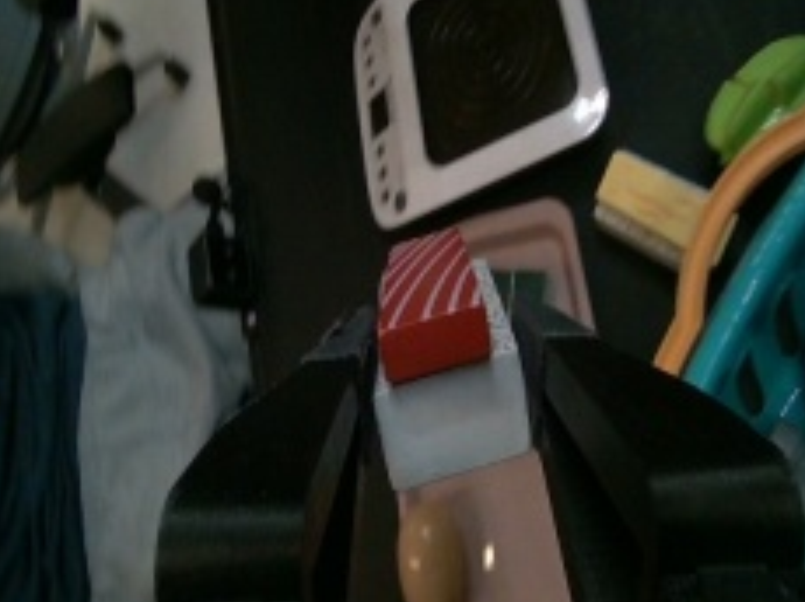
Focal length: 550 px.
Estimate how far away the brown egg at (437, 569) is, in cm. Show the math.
Physical size ≈ 4.2 cm
Edge pixels: (399, 574), (465, 567)
Size in the image = √((465 − 399)² + (574 − 567)²) = 66 px
Distance from the camera = focal length × physical size ÷ size in the image = 550 × 4.2 ÷ 66 = 35.0 cm
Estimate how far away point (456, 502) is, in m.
0.367
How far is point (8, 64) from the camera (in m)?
1.174
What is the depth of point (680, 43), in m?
0.362
